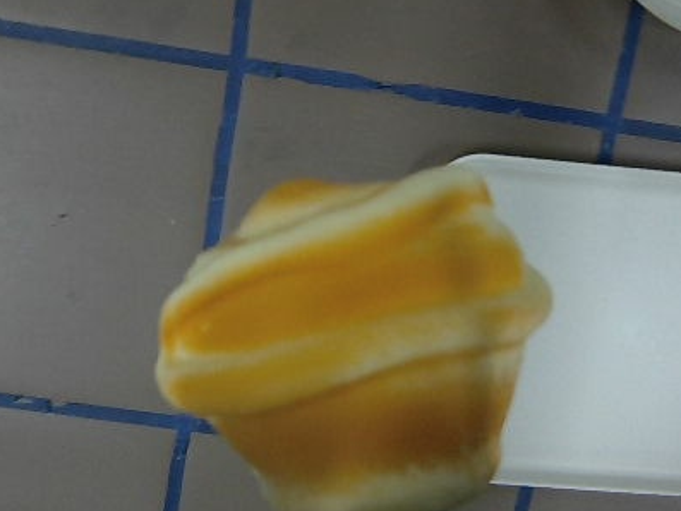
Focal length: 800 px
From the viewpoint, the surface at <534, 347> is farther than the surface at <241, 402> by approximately 42.6 cm.
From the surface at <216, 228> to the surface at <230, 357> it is 39.3 cm.
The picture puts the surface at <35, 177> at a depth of 48.0 cm.
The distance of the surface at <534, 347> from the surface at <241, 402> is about 45.1 cm.
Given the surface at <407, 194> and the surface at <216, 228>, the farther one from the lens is the surface at <216, 228>.
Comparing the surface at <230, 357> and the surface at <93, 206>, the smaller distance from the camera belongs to the surface at <230, 357>.
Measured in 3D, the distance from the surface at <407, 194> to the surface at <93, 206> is 40.2 cm.
